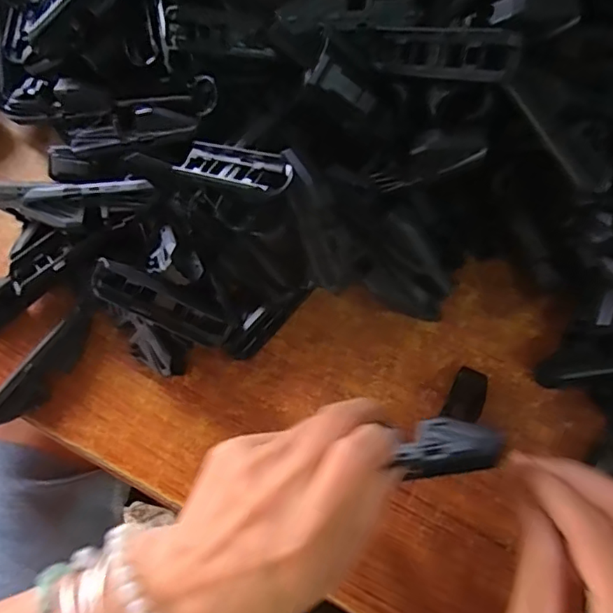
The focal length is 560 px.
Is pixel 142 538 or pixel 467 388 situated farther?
pixel 467 388

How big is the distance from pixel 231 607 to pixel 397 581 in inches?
4.08

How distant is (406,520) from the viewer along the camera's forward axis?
0.939 ft

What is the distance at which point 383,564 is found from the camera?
278 millimetres

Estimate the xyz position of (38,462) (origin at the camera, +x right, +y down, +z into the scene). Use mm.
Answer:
(-179, 104, 371)

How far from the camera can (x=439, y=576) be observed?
0.28m

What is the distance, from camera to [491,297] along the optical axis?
331 mm

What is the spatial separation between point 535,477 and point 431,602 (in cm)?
9.4

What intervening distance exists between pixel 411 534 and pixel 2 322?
259 mm

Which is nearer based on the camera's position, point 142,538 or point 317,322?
point 142,538

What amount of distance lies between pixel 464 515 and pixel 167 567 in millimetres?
153

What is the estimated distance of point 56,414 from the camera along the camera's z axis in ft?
1.02

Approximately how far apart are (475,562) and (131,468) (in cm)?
18.5

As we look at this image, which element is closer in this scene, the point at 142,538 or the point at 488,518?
the point at 142,538

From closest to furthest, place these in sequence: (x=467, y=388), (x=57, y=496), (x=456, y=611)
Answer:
(x=456, y=611) < (x=467, y=388) < (x=57, y=496)

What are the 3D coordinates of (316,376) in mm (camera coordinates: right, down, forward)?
(6, 40, 317)

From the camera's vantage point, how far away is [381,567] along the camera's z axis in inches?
10.91

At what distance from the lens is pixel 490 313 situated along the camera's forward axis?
32.9 centimetres

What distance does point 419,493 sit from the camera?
0.29m

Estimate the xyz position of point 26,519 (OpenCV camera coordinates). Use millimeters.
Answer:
(-181, 138, 359)

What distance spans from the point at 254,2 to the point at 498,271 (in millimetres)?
206

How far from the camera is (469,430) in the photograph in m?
0.23

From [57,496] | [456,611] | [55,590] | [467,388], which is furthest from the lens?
[57,496]
